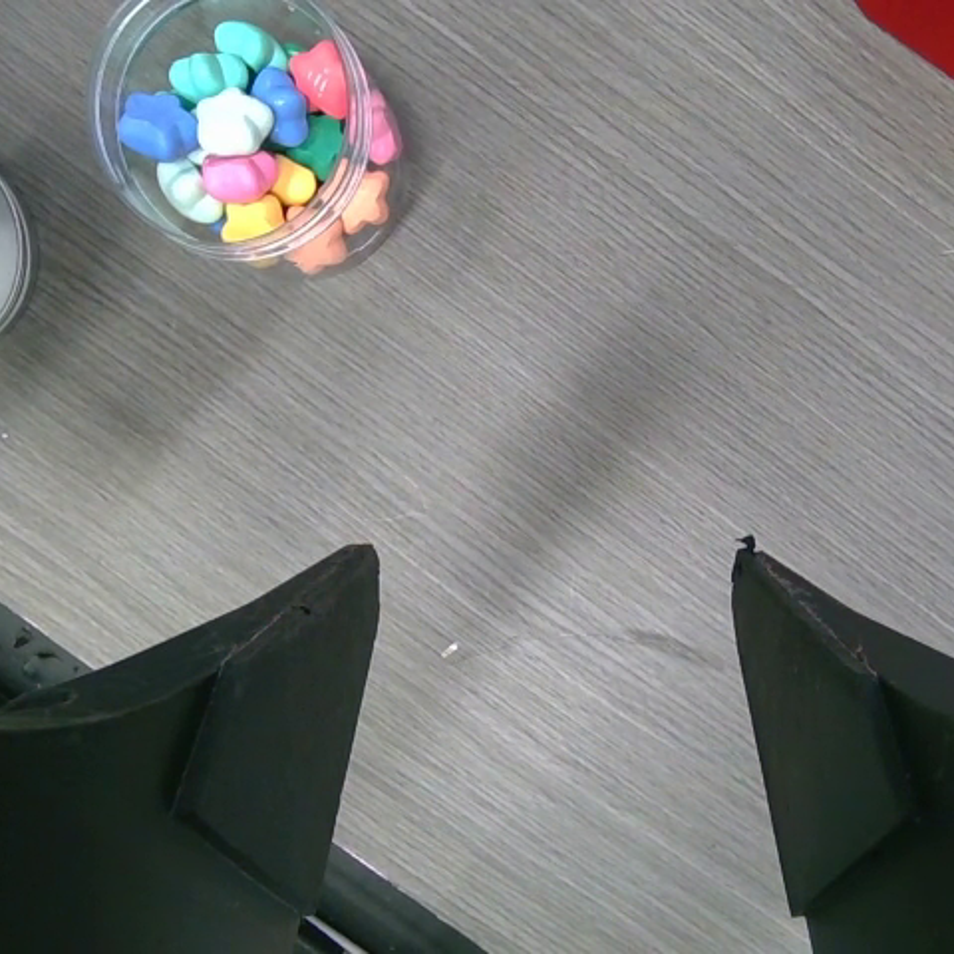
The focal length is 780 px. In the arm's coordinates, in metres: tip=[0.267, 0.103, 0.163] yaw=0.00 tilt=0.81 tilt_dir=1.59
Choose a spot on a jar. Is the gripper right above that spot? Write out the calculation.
Jar: pixel (318, 237)
Going straight down, the gripper lands at: (569, 500)
Error right in the picture ≈ -0.086 m
Error up in the picture ≈ 0.093 m
Picture right, in the arm's axes = (cos(yaw), sin(yaw)) = (cos(0.00), sin(0.00)) = (1.000, 0.000)
Picture up, in the arm's axes = (-sin(yaw), cos(yaw)) = (0.000, 1.000)
Move = error right × picture right + error up × picture up = -0.086 × (1.000, 0.000) + 0.093 × (0.000, 1.000) = (-0.086, 0.093) m
New position = tip + move = (0.267, 0.103) + (-0.086, 0.093) = (0.181, 0.196) m
Length of the move = √((-0.086)² + 0.093²) = 0.127 m
Lined up (within 0.02 m)? 0.127 ≥ 0.02, so no
